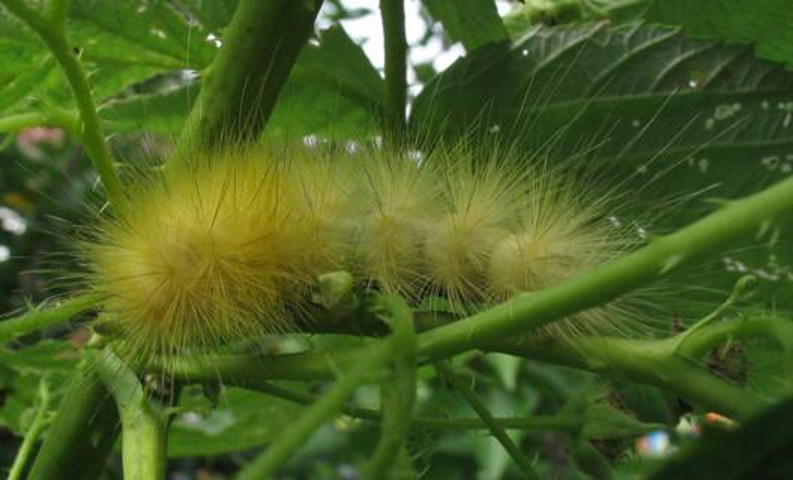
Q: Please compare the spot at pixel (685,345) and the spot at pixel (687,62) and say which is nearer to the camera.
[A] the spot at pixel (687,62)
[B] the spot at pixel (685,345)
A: [B] the spot at pixel (685,345)
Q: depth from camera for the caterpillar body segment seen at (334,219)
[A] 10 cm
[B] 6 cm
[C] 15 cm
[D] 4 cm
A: [C] 15 cm
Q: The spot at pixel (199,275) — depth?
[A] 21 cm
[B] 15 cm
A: [B] 15 cm
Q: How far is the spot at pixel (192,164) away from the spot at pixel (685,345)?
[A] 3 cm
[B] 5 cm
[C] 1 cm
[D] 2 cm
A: [B] 5 cm
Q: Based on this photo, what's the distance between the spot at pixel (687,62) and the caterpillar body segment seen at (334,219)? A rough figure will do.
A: 3 cm.
